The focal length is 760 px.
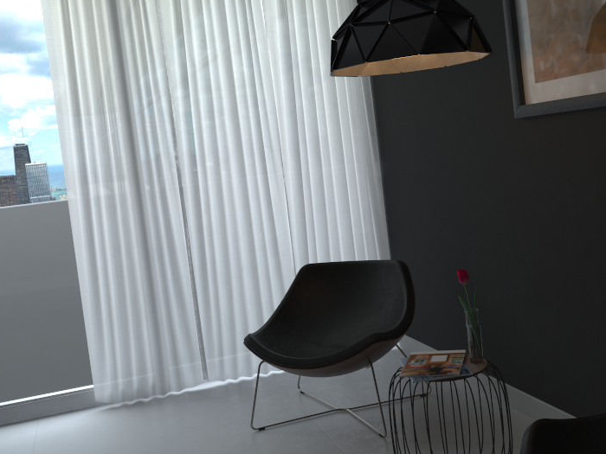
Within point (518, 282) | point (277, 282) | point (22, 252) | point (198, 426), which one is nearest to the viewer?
point (518, 282)

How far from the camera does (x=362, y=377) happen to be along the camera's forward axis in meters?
4.32

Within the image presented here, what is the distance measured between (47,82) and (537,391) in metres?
3.03

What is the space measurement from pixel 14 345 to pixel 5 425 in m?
0.43

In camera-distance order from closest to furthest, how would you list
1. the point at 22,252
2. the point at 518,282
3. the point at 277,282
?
the point at 518,282 → the point at 22,252 → the point at 277,282

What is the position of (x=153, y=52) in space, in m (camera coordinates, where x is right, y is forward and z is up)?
(-0.84, 4.32, 0.99)

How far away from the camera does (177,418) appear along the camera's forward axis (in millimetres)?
4033

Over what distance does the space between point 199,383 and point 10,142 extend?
1716 millimetres

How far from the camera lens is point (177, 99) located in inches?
173

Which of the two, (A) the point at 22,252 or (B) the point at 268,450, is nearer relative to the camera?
(B) the point at 268,450

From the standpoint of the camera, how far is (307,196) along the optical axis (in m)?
4.61

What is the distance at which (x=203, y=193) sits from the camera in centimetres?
444

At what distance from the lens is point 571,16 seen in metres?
2.73

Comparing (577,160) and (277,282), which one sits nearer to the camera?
(577,160)

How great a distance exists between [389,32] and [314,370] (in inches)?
62.9

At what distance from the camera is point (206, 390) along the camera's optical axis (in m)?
4.45

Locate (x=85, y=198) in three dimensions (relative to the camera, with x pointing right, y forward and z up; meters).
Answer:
(-1.18, 4.20, 0.16)

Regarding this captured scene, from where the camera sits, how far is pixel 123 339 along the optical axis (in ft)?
14.3

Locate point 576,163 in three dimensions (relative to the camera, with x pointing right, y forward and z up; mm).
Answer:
(1033, 2844, 239)

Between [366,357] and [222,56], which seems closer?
[366,357]

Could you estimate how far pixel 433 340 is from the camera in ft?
14.3

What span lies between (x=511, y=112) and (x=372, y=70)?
2.17ft

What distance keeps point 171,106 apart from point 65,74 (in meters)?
0.59
